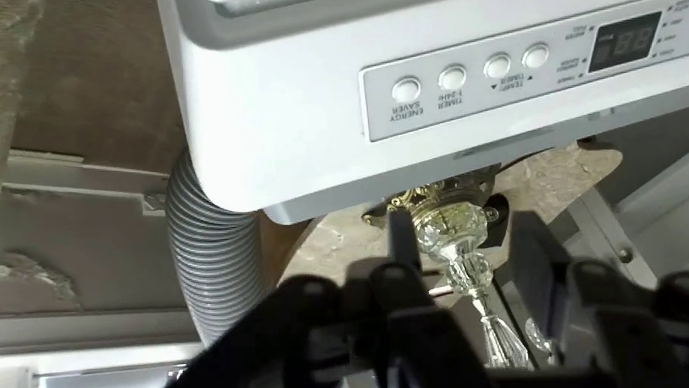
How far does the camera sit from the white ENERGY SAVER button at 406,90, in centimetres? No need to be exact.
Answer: roughly 28 centimetres
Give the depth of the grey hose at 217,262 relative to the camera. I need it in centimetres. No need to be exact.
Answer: roughly 79 centimetres
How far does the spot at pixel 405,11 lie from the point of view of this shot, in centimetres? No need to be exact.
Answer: roughly 25 centimetres
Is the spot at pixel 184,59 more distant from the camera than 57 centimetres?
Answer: no
